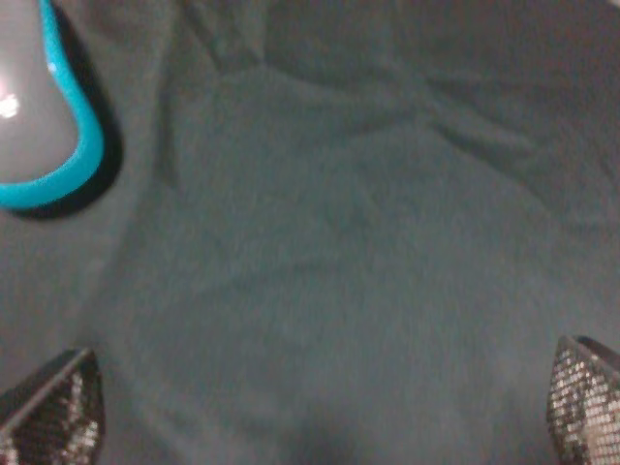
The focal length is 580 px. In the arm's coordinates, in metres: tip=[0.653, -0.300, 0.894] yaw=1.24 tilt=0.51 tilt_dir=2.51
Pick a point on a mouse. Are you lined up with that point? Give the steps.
Mouse: at (50, 128)
Going straight down, the gripper lands at: (265, 334)
Offset right in the image: about -0.081 m
Offset up in the image: about 0.079 m
Image right, in the arm's axes = (cos(yaw), sin(yaw)) = (cos(1.24), sin(1.24)) = (0.325, 0.946)
Image up, in the arm's axes = (-sin(yaw), cos(yaw)) = (-0.946, 0.325)
Move = offset right * image right + offset up * image up = -0.081 * (0.325, 0.946) + 0.079 * (-0.946, 0.325) = (-0.101, -0.051) m
Goal = tip + move = (0.653, -0.300) + (-0.101, -0.051) = (0.552, -0.351) m
Length of the move = sqrt((-0.101)^2 + (-0.051)^2) = 0.113 m
Lined up (within 0.02 m)? 0.113 >= 0.02, so no
